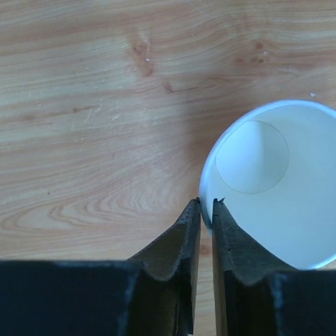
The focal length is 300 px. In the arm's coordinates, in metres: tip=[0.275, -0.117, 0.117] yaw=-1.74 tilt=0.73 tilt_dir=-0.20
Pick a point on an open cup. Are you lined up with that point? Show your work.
Open cup: pixel (306, 203)
Where the gripper would land, going straight down: (203, 171)
Gap right in the image ≈ 0.063 m
Gap up in the image ≈ -0.008 m
Image right, in the arm's axes = (cos(yaw), sin(yaw)) = (cos(-1.74), sin(-1.74)) = (-0.168, -0.986)
Image up, in the arm's axes = (-sin(yaw), cos(yaw)) = (0.986, -0.168)
Move = gap right × image right + gap up × image up = 0.063 × (-0.168, -0.986) + (-0.008) × (0.986, -0.168) = (-0.018, -0.061) m
New position = tip + move = (0.275, -0.117) + (-0.018, -0.061) = (0.257, -0.178) m
Length of the move = √((-0.018)² + (-0.061)²) = 0.064 m
Lined up (within 0.02 m)? 0.064 ≥ 0.02, so no
